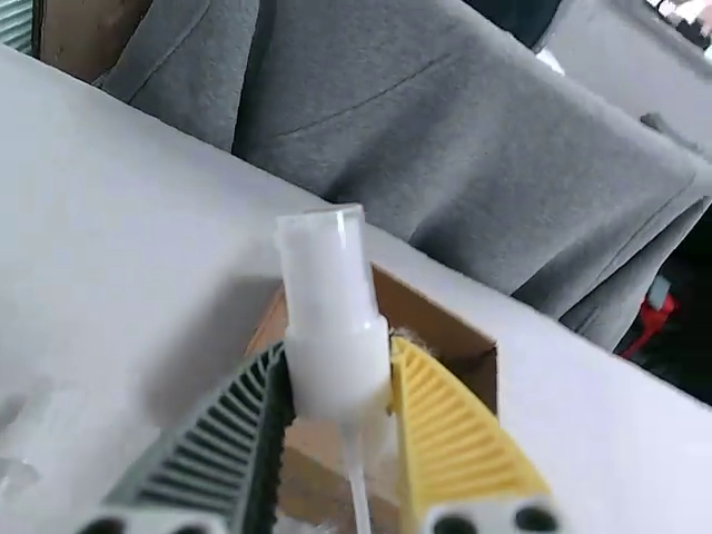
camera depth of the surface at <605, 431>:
46 centimetres
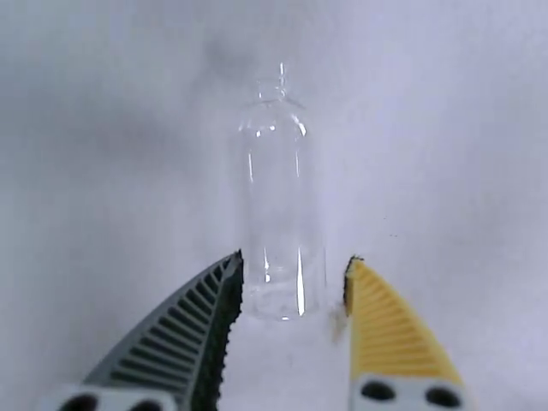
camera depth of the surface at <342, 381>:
21 centimetres
